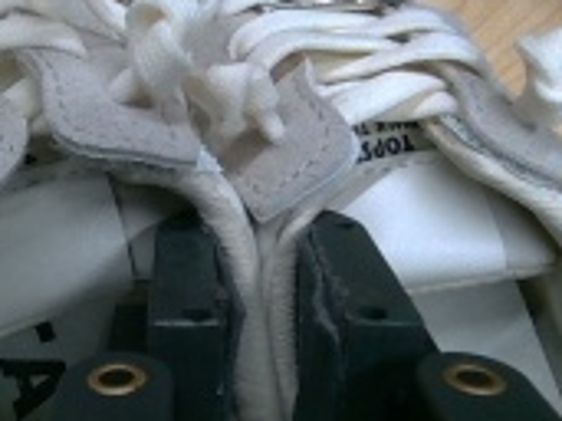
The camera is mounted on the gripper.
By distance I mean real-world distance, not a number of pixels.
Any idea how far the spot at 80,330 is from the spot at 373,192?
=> 0.05 m
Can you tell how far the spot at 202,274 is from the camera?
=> 0.08 m
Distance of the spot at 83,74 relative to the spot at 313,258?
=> 0.04 m
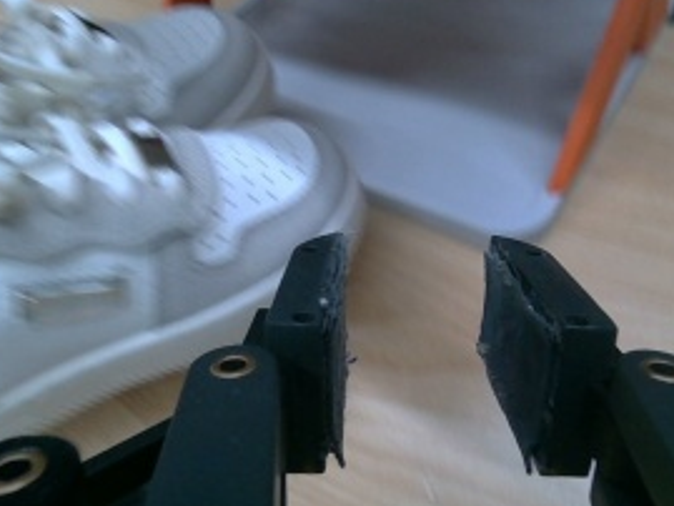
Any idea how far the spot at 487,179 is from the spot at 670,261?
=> 0.08 m
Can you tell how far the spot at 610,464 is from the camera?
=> 0.07 m
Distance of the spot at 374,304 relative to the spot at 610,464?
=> 0.14 m
